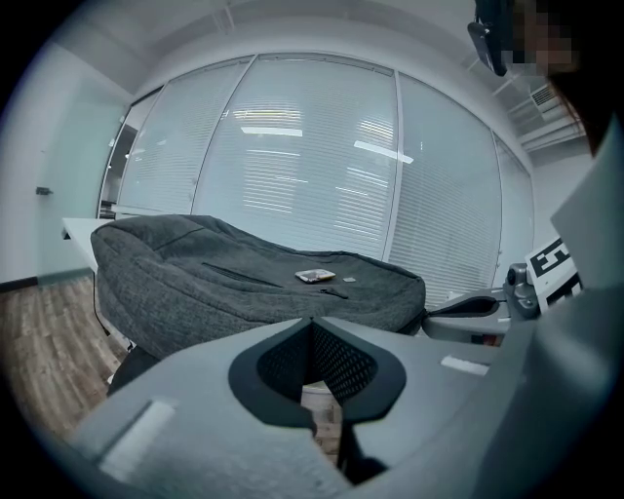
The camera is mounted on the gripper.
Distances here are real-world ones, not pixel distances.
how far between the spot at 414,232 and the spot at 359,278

around 25.2 inches

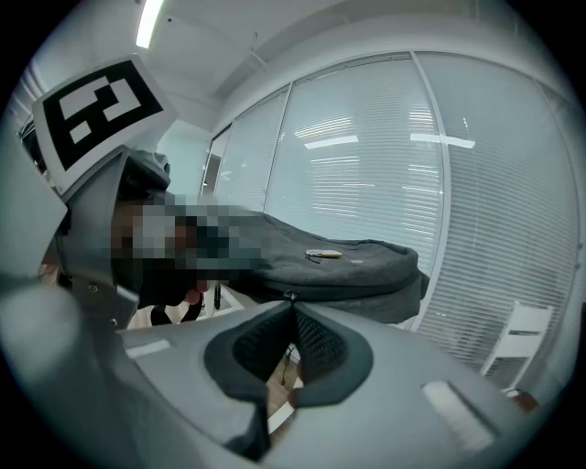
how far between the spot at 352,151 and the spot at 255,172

around 34.1 inches

